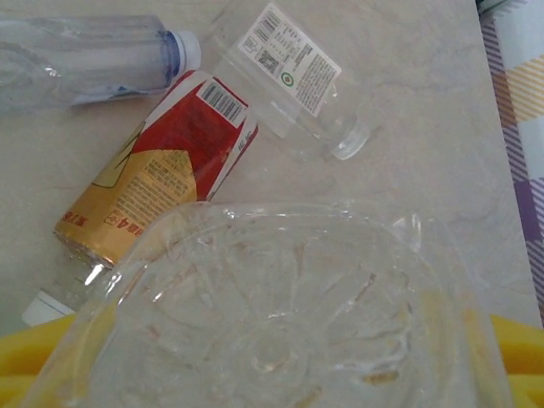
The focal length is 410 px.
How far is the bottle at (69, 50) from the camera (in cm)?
25.7
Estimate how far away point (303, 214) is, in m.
0.363
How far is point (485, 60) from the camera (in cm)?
59.2
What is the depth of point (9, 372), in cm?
6.2
